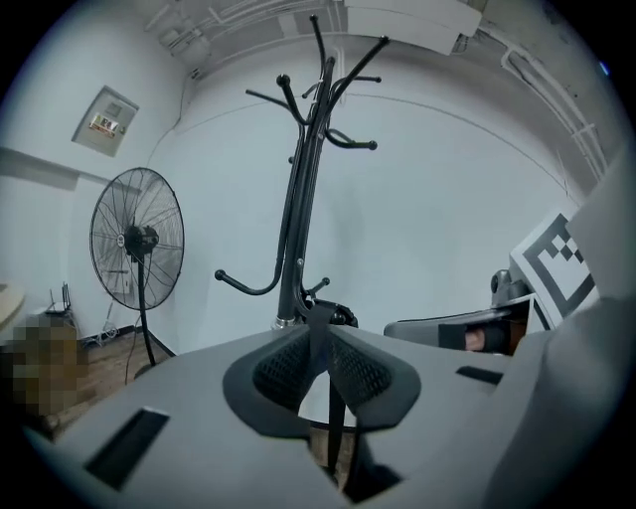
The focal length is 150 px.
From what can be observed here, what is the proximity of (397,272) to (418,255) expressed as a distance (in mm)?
137

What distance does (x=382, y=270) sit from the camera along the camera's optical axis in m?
0.679

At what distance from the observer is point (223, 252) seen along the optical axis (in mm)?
837

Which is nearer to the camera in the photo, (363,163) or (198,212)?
(363,163)

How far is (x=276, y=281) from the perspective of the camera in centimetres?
28.1

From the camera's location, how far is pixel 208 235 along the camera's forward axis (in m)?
0.864

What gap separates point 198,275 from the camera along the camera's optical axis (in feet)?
2.851

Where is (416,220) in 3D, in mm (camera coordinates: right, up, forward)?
(498, 165, 662)

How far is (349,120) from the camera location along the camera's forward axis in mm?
740

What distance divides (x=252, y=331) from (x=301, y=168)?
0.883m

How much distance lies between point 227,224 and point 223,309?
539 millimetres

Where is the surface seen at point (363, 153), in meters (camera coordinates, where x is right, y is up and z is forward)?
(0.253, 0.549, 0.718)

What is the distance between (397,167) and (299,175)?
695 millimetres

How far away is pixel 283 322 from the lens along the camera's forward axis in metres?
0.278

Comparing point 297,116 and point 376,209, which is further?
point 376,209

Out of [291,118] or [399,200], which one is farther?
[291,118]

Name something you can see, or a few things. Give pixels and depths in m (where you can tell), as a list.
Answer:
- free hook (248,291): 0.278 m
- black backpack strap (333,427)

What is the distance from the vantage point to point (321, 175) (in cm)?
74.5
